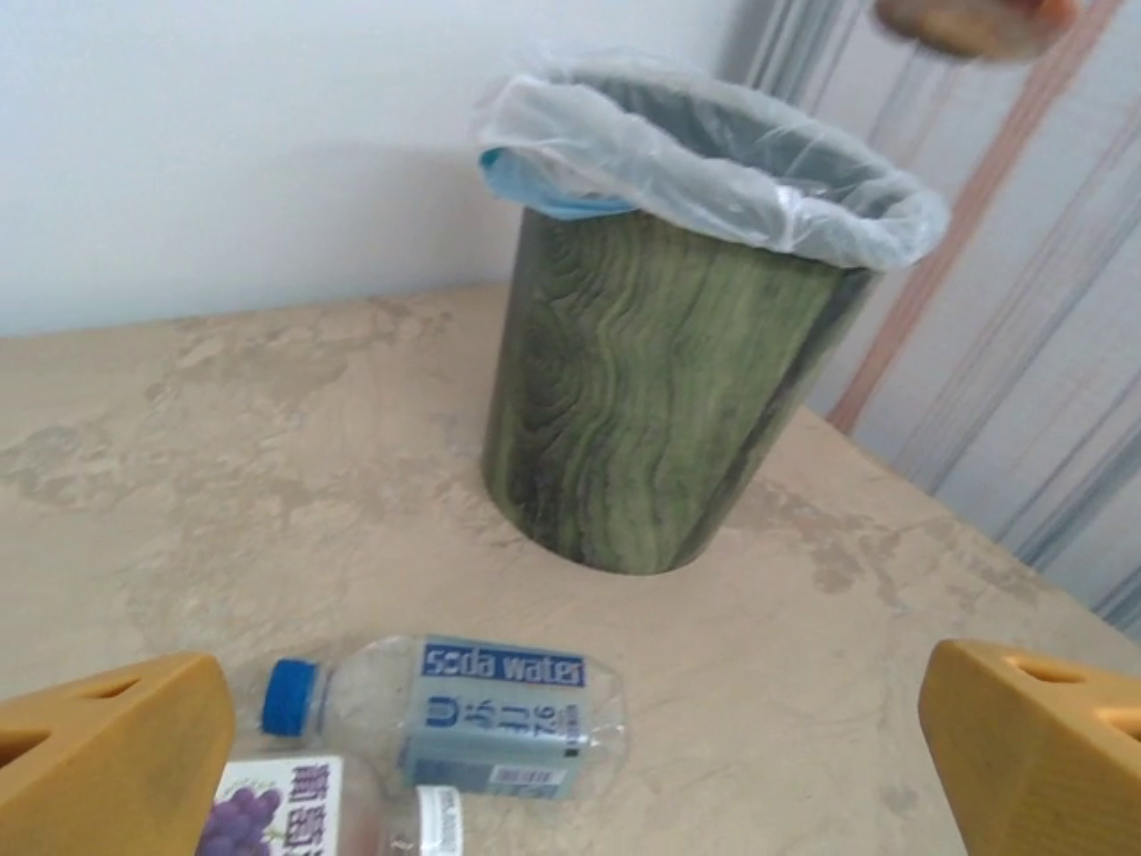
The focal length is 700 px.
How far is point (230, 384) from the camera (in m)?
0.516
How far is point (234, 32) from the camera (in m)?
0.490
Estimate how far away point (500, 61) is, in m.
0.628
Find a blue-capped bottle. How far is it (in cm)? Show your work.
Position in the image: (476, 717)
Endpoints: (264, 706), (626, 724)
Size in the image = sqrt((626 - 264)**2 + (724 - 706)**2) = 362 px
True size ~ 15.9 cm
Distance from the camera = focal length * true size / size in the image = 700 * 15.9 / 362 = 30.7 cm
